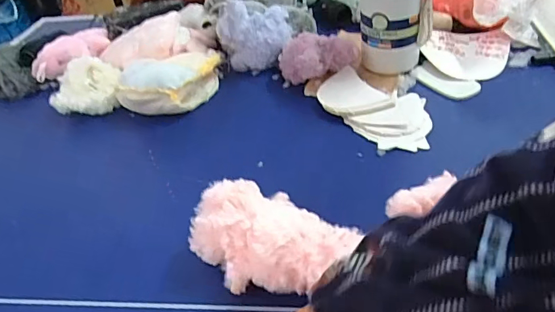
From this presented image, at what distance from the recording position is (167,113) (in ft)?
2.33

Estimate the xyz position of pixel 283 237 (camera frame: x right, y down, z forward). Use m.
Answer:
(0.006, 0.076, 0.419)

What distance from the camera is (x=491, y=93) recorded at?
65.3 cm

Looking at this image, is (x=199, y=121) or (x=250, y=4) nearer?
(x=199, y=121)

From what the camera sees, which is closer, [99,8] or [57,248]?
[57,248]

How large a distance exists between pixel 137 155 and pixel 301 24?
396 millimetres

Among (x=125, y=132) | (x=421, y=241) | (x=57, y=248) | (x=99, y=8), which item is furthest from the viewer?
(x=99, y=8)

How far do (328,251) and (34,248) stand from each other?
0.35 meters

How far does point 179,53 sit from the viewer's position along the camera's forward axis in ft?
2.64

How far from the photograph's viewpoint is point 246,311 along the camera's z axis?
1.461 ft

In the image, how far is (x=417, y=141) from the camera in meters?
0.59

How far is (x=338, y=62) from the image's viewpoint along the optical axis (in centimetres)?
71.2

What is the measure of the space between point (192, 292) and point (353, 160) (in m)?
0.26

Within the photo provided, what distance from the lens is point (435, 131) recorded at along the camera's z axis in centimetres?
60.4

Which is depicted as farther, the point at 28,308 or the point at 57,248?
the point at 57,248

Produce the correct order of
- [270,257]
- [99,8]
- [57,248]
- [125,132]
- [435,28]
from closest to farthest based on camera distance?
1. [270,257]
2. [57,248]
3. [125,132]
4. [435,28]
5. [99,8]

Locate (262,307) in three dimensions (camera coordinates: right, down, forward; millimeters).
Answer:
(-14, 147, 446)

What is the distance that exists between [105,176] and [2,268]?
0.514 ft

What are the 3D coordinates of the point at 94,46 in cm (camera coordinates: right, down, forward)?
(-35.5, -21.3, 86.7)

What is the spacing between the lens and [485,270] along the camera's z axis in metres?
0.23

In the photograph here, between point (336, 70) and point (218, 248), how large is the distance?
0.39m

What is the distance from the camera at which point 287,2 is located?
85.4 centimetres

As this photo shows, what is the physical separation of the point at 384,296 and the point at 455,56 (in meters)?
0.58
